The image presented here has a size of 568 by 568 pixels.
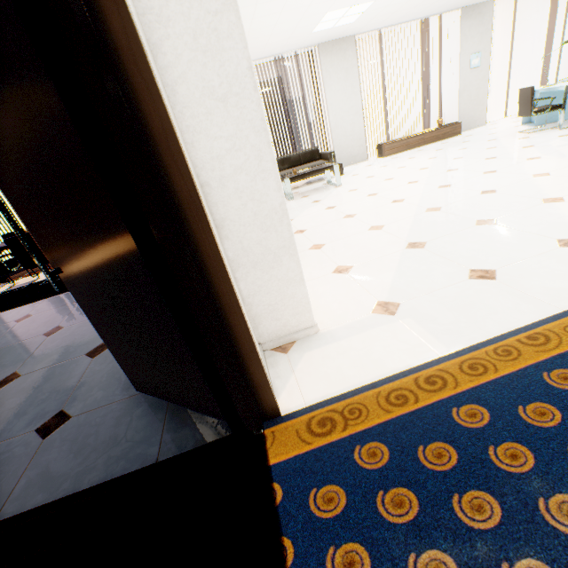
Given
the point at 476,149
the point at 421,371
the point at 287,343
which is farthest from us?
the point at 476,149

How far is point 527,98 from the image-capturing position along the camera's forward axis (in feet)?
19.2

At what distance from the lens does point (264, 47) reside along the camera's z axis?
246 inches

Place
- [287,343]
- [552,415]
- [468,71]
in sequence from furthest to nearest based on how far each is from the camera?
[468,71]
[287,343]
[552,415]

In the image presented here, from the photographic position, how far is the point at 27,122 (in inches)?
36.8

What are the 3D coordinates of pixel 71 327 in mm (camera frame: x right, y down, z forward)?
(-2253, 456, 3010)

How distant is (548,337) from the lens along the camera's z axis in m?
1.41

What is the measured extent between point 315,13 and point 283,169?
3012mm

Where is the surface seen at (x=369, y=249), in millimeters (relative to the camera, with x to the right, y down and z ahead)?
(863, -344, 2863)

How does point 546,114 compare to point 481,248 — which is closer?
point 481,248

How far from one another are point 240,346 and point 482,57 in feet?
36.7

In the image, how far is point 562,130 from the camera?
5.48 metres

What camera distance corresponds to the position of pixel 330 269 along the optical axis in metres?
2.69

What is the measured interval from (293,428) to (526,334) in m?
1.28

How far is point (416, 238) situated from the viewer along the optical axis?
9.28 ft

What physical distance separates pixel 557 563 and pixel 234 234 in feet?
5.33

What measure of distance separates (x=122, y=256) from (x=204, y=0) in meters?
1.08

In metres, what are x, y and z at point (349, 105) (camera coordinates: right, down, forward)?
(1.79, -4.91, 7.80)

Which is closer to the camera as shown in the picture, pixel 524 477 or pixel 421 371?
pixel 524 477

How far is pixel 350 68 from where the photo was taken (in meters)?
7.46

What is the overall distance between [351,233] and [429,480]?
8.94ft

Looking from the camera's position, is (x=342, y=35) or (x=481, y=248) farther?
(x=342, y=35)

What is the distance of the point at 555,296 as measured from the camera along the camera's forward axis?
5.43 feet
